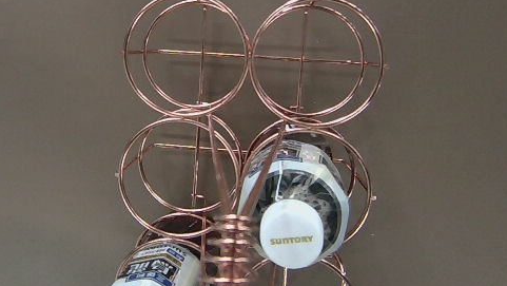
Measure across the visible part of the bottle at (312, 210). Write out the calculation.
True size: about 5.5 cm
Edges: (261, 193), (347, 222)
Size in pixels = sqrt((347 - 261)^2 + (222 - 193)^2) = 91 px
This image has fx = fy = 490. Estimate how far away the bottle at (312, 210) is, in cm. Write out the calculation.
Distance from the camera = focal length * true size / size in pixels = 490 * 5.5 / 91 = 29.6 cm
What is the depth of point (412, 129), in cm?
43.8
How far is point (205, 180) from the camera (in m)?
0.469
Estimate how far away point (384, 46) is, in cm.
43.7
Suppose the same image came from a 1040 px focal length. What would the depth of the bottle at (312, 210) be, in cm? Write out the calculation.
Distance from the camera = focal length * true size / size in pixels = 1040 * 5.5 / 91 = 62.9 cm
